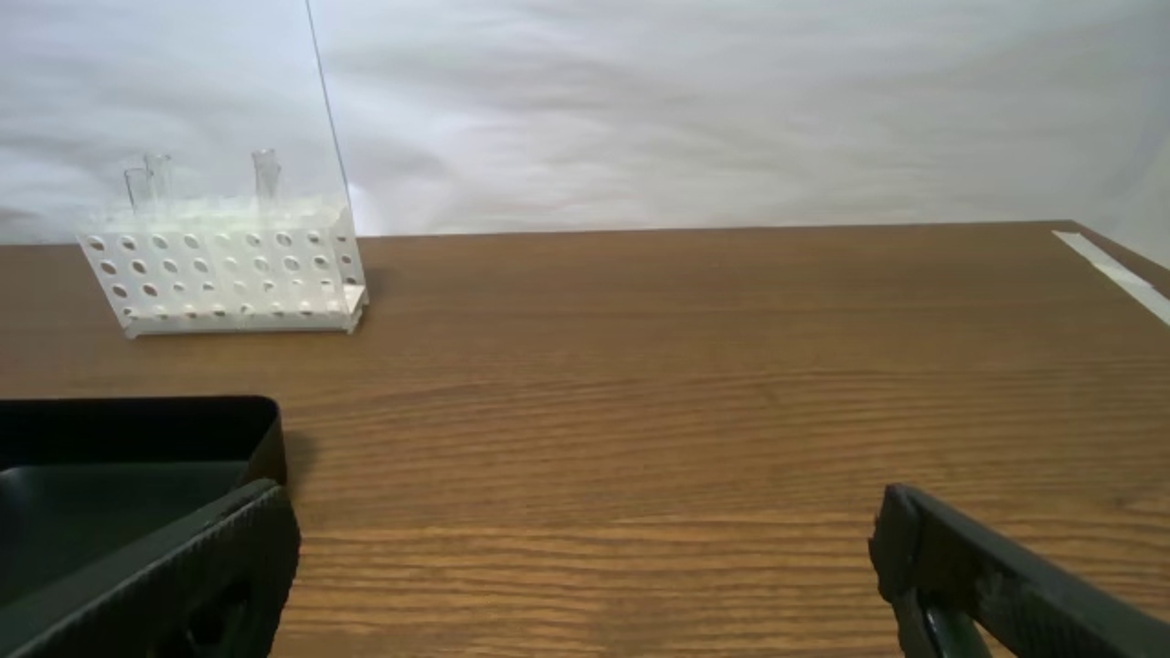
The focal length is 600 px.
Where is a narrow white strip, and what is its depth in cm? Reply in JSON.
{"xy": [1123, 276], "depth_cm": 53.6}
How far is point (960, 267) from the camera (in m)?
0.555
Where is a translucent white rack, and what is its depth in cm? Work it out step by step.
Pixel: (209, 264)
Edge pixels: (83, 247), (353, 240)
Span in pixels = √((353 − 83)² + (247 − 240)²) = 270 px
True span ≈ 19.0 cm
Distance = focal length × true span ÷ span in pixels = 600 × 19.0 ÷ 270 = 42.2 cm
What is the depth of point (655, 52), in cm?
54.2
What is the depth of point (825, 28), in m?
0.533
